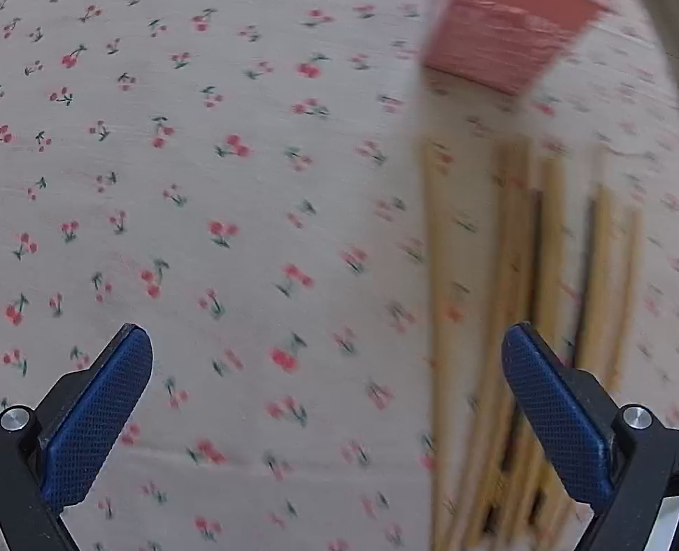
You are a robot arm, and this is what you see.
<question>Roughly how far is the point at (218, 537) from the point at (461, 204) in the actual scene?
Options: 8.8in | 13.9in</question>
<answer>8.8in</answer>
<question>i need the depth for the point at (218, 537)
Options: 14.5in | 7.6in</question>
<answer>7.6in</answer>
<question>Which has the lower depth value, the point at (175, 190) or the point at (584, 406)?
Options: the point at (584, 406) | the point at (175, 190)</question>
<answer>the point at (584, 406)</answer>
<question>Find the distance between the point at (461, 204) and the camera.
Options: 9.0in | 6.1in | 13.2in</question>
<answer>9.0in</answer>
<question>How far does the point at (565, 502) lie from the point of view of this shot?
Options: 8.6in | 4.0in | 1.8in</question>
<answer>8.6in</answer>
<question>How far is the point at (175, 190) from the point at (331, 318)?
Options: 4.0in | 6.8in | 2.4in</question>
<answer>4.0in</answer>
